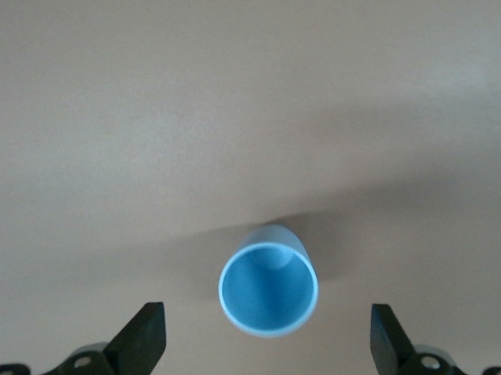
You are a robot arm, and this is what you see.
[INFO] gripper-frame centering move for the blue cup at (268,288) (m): 0.011 to the left, 0.046 down
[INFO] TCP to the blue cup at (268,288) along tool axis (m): 0.173
